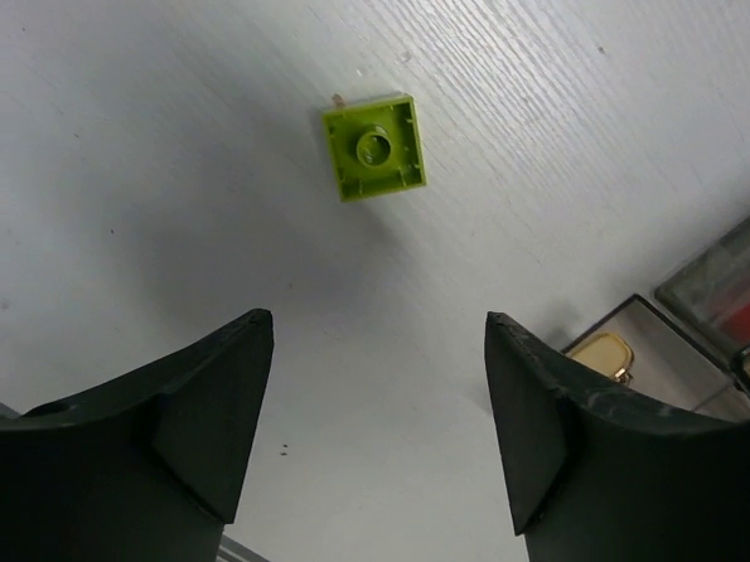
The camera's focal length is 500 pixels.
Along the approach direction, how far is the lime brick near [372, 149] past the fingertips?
6 centimetres
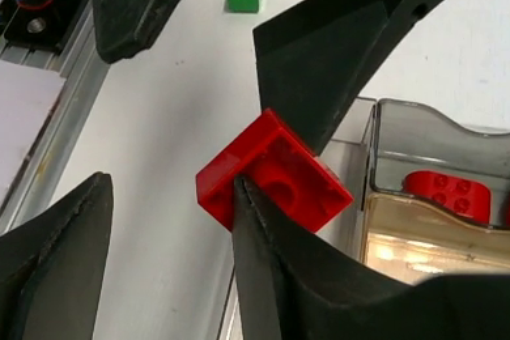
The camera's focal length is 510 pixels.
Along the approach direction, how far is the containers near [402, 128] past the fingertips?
17 centimetres
